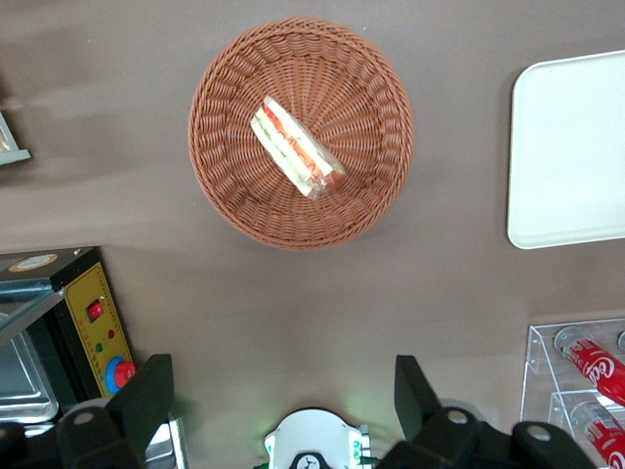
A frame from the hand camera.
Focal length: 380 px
Checking: how far is the basket near column 224, row 186 from the tray near column 571, row 148?
[a] 50 centimeters
[b] 145 centimeters
[c] 247 centimeters
[d] 85 centimeters
[a]
How far is pixel column 45, row 300 located from the sandwich near column 296, row 148?
[a] 38 centimeters
[b] 76 centimeters
[c] 10 centimeters
[d] 19 centimeters
[a]
If I'm looking through this camera, how far away is pixel column 83, row 195?
[a] 58 centimeters
[b] 222 centimeters
[c] 114 centimeters
[a]
Guess how far the tray near column 571, row 148 is from the lens.
[a] 115 centimeters
[b] 54 centimeters
[b]
I need the depth offset of the basket near column 224, row 186 relative to the sandwich near column 296, row 148, please.
[a] 17 centimeters
[b] 4 centimeters
[c] 9 centimeters
[c]
Length of the straight line joining pixel column 549, row 274 and pixel column 205, row 179?
[a] 55 centimeters
[b] 107 centimeters
[a]
